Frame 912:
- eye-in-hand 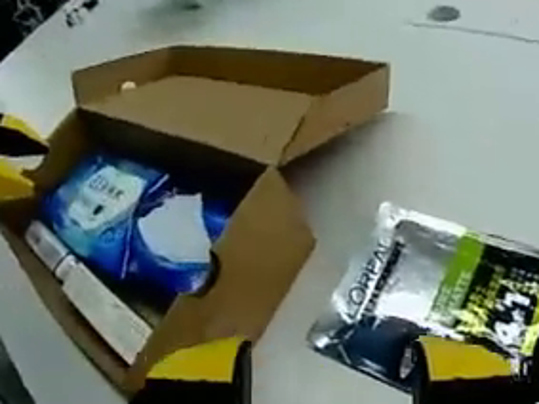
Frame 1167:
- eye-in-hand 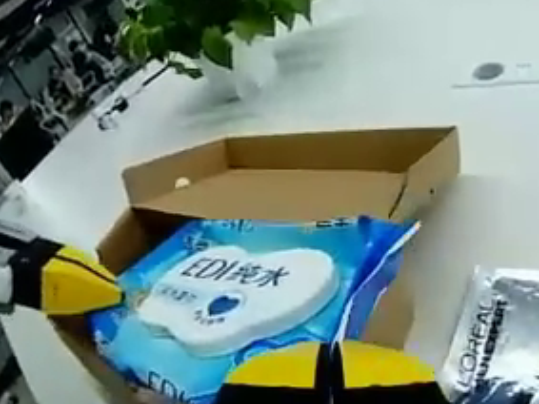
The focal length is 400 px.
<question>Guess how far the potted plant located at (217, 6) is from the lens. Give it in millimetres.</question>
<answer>606 mm.</answer>
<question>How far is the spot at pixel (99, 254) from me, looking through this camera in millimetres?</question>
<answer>389 mm.</answer>
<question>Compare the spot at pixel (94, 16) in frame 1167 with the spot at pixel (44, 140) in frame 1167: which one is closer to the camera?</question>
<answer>The spot at pixel (44, 140) in frame 1167.</answer>
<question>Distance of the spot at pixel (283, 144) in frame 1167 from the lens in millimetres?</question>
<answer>442 mm.</answer>
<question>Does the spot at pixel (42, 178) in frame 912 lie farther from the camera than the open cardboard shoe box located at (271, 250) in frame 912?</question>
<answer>Yes.</answer>
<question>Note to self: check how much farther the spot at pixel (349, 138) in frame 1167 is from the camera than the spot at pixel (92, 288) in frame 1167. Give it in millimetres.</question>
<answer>173 mm.</answer>
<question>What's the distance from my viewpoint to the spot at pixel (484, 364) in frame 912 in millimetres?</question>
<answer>92 mm.</answer>
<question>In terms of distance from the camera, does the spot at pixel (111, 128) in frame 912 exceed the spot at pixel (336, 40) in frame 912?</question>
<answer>No.</answer>
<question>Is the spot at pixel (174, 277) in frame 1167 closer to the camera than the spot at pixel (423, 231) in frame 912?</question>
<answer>Yes.</answer>
